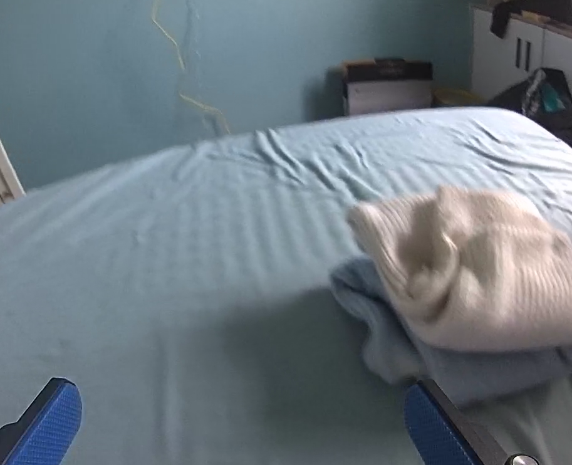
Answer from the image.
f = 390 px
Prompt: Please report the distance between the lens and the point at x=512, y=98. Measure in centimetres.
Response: I'd estimate 131.9 cm.

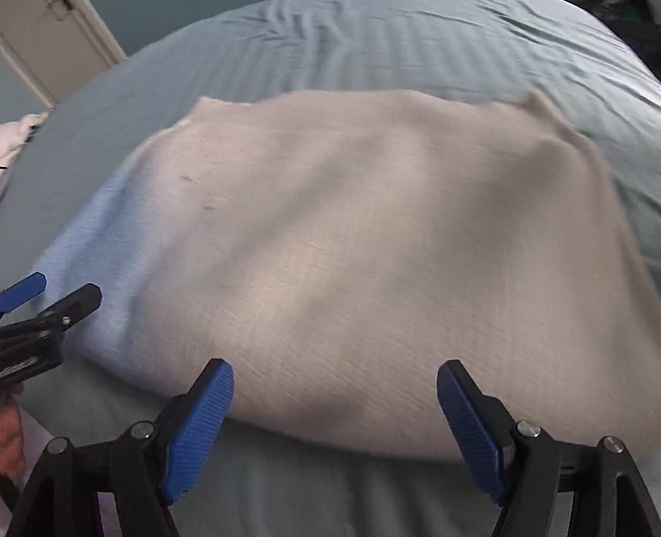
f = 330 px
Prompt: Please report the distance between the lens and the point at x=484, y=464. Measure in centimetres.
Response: I'd estimate 7.0 cm.

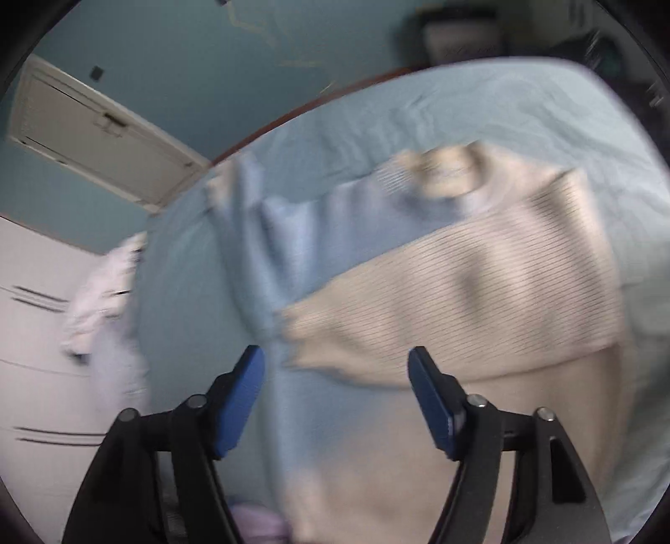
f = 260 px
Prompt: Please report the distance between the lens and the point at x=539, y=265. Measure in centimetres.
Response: I'd estimate 29.6 cm.

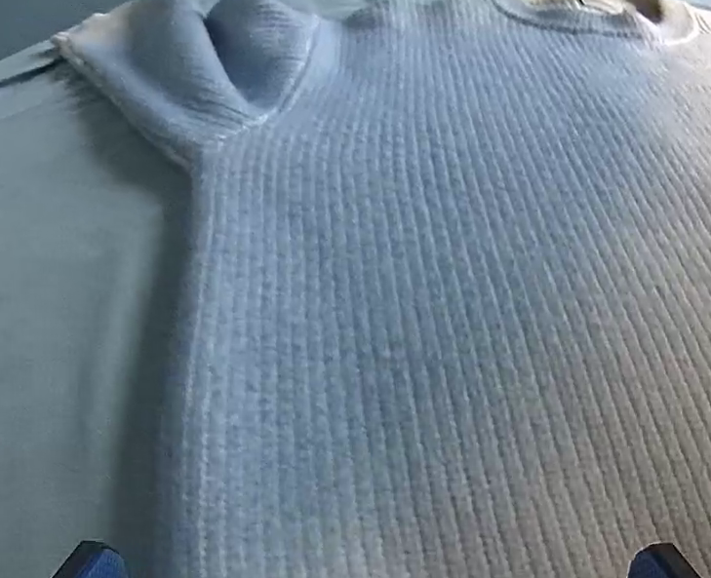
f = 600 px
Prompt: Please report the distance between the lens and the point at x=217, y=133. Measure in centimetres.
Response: I'd estimate 36.1 cm.

